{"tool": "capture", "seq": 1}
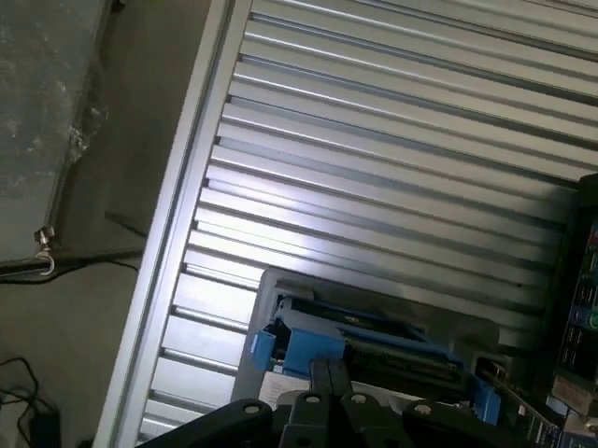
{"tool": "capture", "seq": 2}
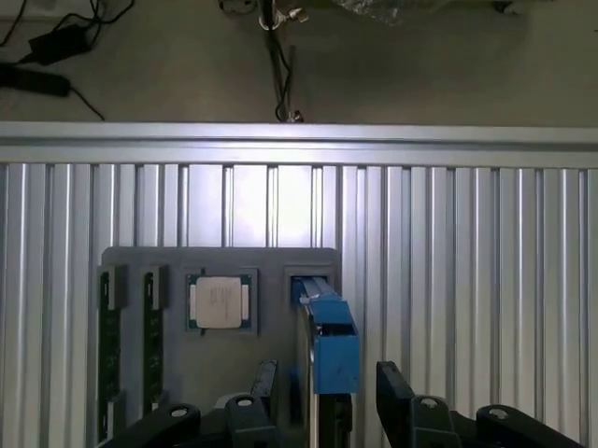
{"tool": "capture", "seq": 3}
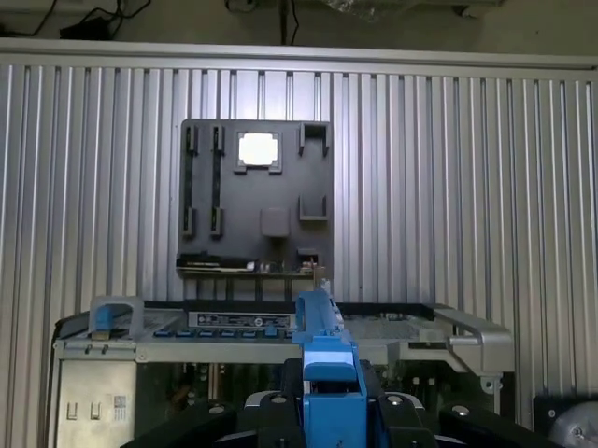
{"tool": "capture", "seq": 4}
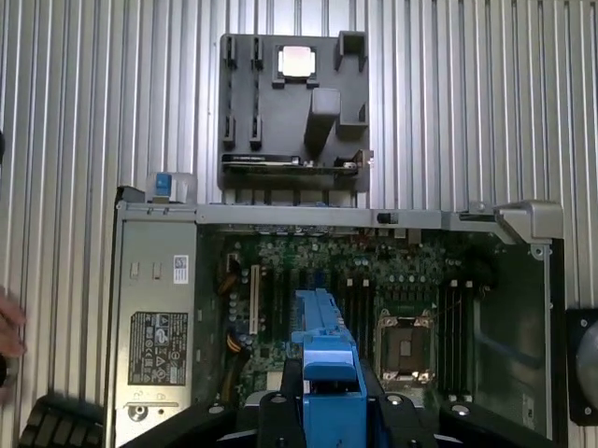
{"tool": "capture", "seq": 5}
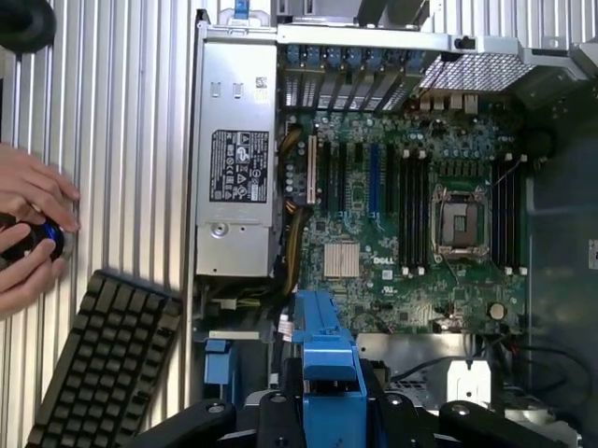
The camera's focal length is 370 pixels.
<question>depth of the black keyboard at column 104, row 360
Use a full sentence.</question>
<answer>The camera sees the black keyboard at column 104, row 360 at a depth of 17.4 inches.</answer>
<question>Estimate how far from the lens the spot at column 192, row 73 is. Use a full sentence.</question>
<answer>The spot at column 192, row 73 has a depth from the camera of 12.7 inches.</answer>
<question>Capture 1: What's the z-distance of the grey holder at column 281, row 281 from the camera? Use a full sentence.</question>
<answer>The image puts the grey holder at column 281, row 281 at a depth of 12.4 inches.</answer>
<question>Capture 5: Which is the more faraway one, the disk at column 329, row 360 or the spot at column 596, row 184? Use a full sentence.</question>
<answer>Checking the disk at column 329, row 360 against the spot at column 596, row 184, the farther from the camera turns out to be the spot at column 596, row 184.</answer>
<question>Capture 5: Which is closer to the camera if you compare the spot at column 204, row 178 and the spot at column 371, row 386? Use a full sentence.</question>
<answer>Depth-wise, of the spot at column 204, row 178 and the spot at column 371, row 386, the nearer is the spot at column 371, row 386.</answer>
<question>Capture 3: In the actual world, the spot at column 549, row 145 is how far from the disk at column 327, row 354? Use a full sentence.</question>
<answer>The disk at column 327, row 354 lies at a distance from the spot at column 549, row 145 of about 22.3 inches.</answer>
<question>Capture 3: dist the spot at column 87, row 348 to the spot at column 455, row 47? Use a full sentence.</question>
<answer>As the crow flies, the spot at column 87, row 348 to the spot at column 455, row 47 is 62.2 inches.</answer>
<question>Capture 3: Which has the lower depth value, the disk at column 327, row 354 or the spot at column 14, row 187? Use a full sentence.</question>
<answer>For the disk at column 327, row 354 versus the spot at column 14, row 187, closer to the camera is the disk at column 327, row 354.</answer>
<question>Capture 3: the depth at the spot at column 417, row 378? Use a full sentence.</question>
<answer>The camera's distance to the spot at column 417, row 378 comes out to 18.2 inches.</answer>
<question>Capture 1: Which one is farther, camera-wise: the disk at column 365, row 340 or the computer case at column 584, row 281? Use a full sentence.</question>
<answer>Of the disk at column 365, row 340 and the computer case at column 584, row 281, the camera is farther from the computer case.</answer>
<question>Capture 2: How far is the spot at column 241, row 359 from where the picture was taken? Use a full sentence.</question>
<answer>Seen from the camera, the spot at column 241, row 359 lies at a depth of 12.3 inches.</answer>
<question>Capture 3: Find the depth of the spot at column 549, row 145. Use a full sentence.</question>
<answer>The image puts the spot at column 549, row 145 at a depth of 20.7 inches.</answer>
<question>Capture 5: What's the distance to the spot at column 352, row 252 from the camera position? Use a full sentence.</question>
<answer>The camera is separated from the spot at column 352, row 252 by 18.3 inches.</answer>
